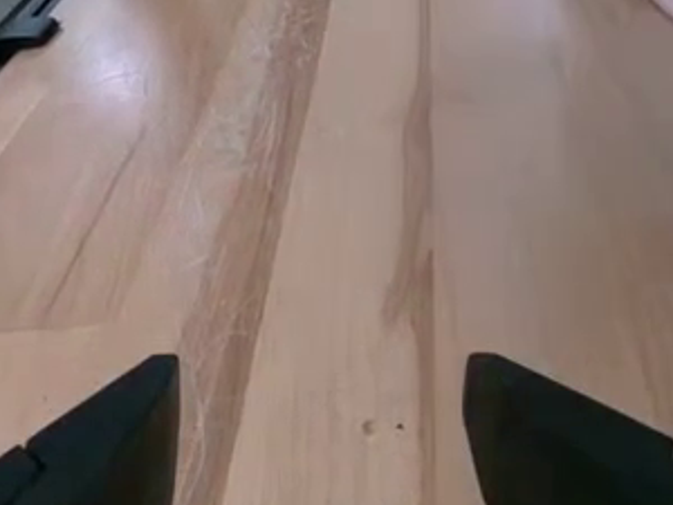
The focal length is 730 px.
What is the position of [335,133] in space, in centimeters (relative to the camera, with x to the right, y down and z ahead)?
(-0.1, -4.3, 26.9)

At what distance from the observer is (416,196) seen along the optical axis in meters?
0.23

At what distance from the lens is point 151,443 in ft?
0.27

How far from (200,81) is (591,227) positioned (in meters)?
0.19

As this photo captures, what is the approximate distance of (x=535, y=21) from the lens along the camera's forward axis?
11.91 inches

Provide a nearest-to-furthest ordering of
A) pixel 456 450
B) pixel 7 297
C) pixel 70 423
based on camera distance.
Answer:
1. pixel 70 423
2. pixel 456 450
3. pixel 7 297

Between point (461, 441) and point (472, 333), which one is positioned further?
point (472, 333)

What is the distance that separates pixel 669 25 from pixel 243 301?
0.19 metres

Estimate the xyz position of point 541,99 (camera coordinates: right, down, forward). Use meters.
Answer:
(0.070, -0.053, 0.261)

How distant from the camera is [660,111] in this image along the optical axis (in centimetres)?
24.3

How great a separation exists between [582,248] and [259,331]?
3.56 inches

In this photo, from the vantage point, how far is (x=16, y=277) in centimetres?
24.1

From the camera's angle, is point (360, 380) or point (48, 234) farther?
point (48, 234)

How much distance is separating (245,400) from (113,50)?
0.25 m

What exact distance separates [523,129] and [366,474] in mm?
136

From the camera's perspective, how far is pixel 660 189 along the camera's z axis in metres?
0.22

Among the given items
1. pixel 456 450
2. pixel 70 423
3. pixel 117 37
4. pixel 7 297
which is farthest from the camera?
pixel 117 37

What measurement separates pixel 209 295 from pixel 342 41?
0.511 feet

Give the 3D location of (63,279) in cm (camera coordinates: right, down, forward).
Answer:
(-9.2, 0.9, 23.5)

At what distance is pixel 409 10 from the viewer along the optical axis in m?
0.33

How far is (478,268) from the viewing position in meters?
0.20

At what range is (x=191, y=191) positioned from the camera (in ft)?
0.85
